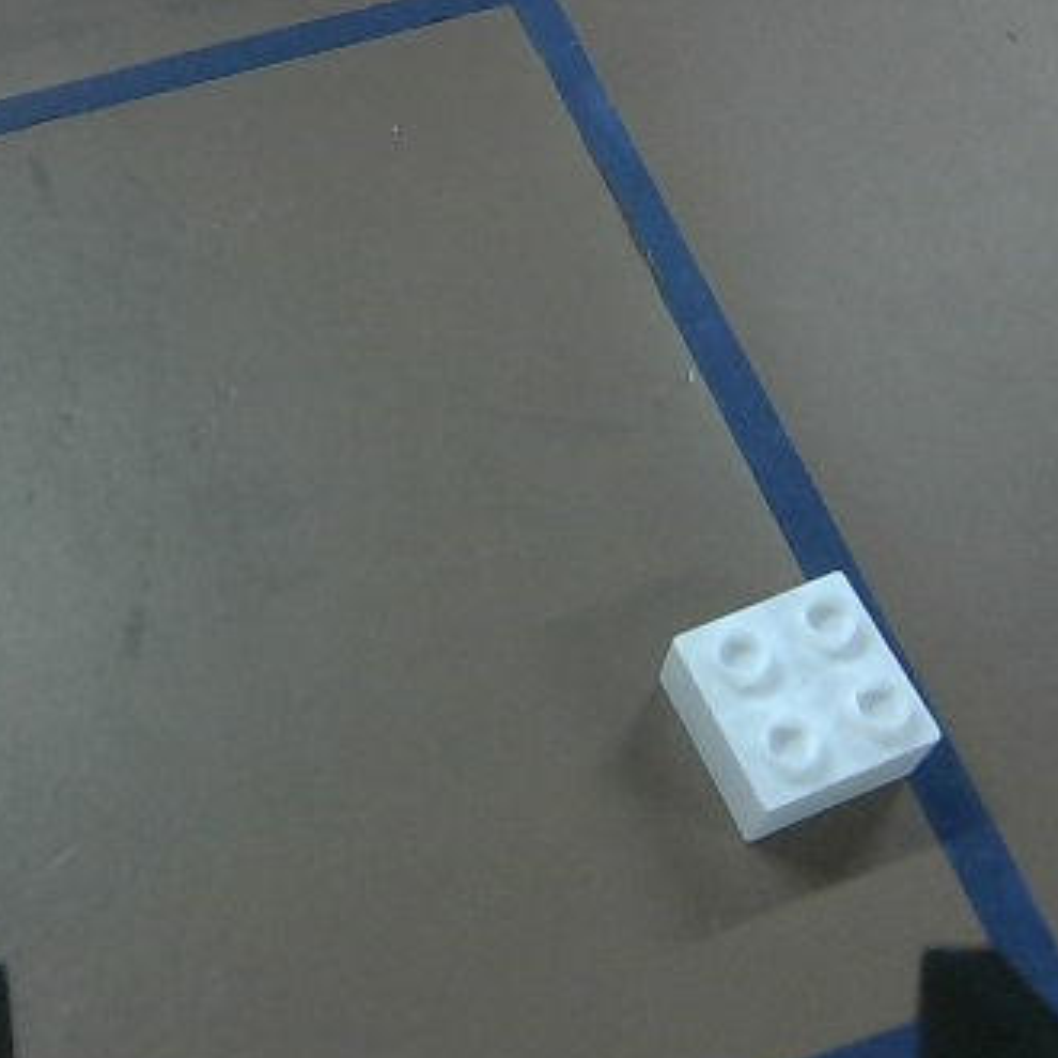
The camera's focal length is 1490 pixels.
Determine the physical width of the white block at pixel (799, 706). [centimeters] It measures about 3.4 cm.
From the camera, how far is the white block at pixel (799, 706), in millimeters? 240 mm.
